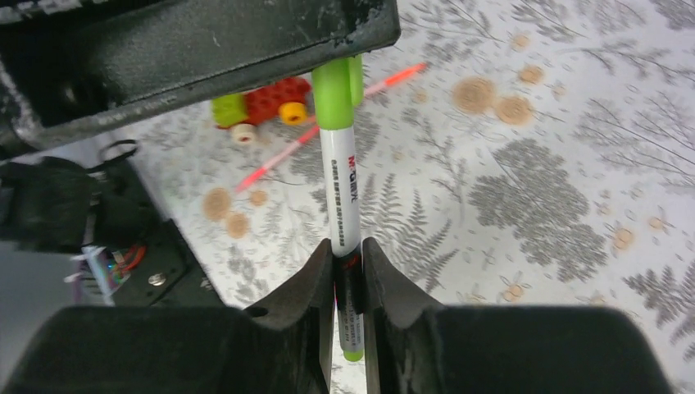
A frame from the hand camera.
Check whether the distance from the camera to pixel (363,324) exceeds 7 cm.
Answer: Yes
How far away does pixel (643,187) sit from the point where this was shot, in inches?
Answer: 11 in
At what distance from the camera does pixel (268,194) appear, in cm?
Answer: 39 cm
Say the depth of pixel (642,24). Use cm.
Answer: 31 cm
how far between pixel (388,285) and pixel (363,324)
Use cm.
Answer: 5 cm
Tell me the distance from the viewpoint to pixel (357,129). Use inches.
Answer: 15 in
